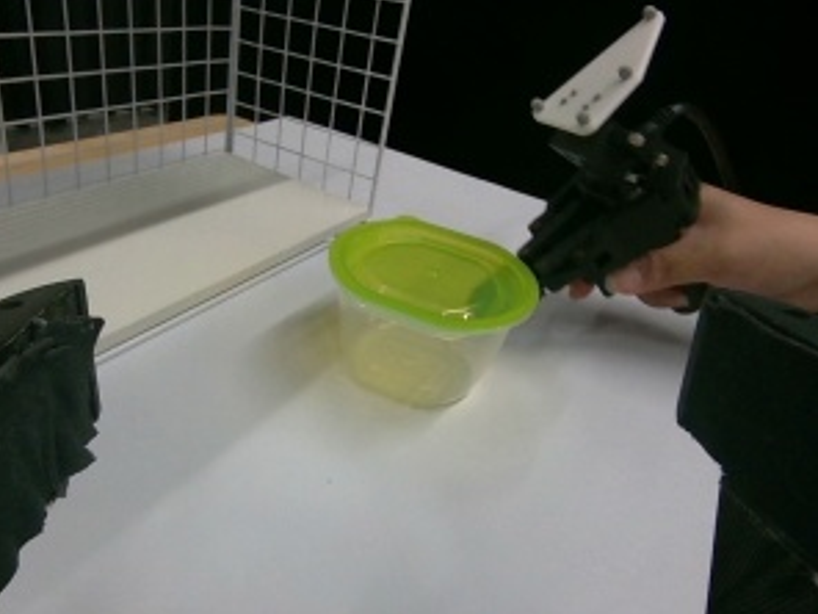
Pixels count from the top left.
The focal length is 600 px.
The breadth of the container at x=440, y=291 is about 3.2 inches.
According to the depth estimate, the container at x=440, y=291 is 12.9 inches from the camera.
